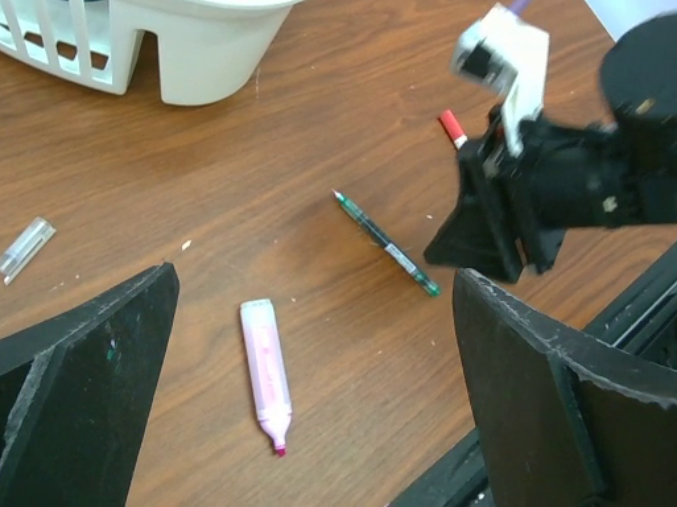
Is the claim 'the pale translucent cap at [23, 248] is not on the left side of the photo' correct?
No

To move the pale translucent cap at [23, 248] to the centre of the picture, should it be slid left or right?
Right

